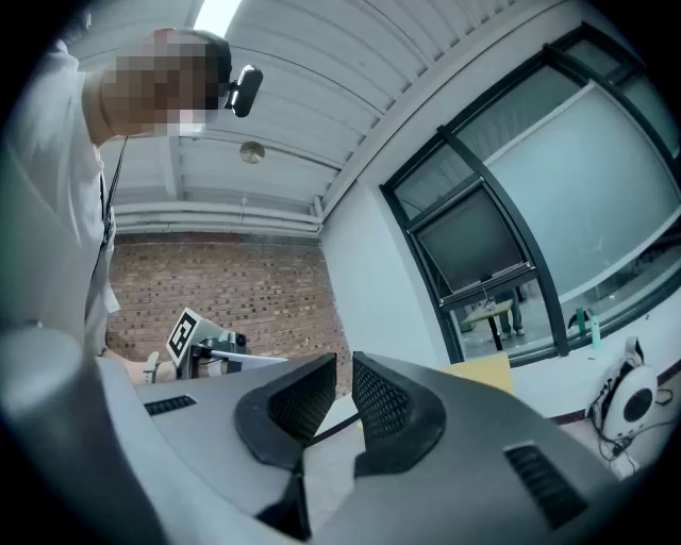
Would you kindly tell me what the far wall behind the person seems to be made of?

It seems to be made of brick.

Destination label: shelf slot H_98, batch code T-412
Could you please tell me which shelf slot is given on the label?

Shelf slot H_98

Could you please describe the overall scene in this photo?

This is a wide, fisheye view of an indoor room, with the two dark jaws of a gripper in the foreground. A person in a white top stands on the left with their face blurred out, wearing a device on their head. Behind them are a patterned wall and a white ceiling, with large dark-framed windows on the right.

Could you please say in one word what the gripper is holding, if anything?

Nothing

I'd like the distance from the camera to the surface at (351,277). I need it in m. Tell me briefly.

Around 1.88m.

